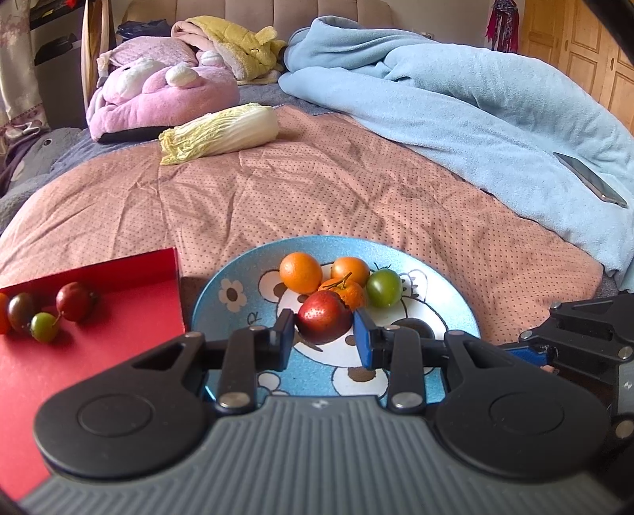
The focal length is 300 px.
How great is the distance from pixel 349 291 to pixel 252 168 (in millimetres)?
282

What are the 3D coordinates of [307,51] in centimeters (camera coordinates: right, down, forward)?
(-4.5, -60.3, 78.0)

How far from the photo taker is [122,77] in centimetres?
46.7

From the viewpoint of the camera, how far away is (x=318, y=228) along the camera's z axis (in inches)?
12.10

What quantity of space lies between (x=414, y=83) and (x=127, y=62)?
1.079 m

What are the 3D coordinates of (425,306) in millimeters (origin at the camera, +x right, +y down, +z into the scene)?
(88, 53, 234)

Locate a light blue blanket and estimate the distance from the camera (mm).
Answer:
(455, 99), 453 mm

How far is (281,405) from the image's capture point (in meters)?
0.055

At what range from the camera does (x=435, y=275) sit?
0.240 metres

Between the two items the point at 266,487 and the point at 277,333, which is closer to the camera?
the point at 266,487

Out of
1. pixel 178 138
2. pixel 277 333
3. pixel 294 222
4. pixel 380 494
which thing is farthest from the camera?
pixel 178 138

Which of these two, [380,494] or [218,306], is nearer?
[380,494]

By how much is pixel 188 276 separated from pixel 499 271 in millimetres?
311

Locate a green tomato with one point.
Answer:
(383,288)

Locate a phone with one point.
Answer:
(590, 180)

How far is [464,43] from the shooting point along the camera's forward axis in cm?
203.0

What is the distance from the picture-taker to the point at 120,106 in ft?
1.553

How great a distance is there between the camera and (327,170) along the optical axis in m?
0.402

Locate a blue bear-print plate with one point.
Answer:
(222, 285)

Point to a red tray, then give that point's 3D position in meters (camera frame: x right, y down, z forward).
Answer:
(99, 356), at (-0.170, 0.086, 0.165)

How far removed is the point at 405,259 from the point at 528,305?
133 millimetres

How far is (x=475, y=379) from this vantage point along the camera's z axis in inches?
2.42

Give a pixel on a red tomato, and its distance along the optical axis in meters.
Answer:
(323, 317), 0.144 meters
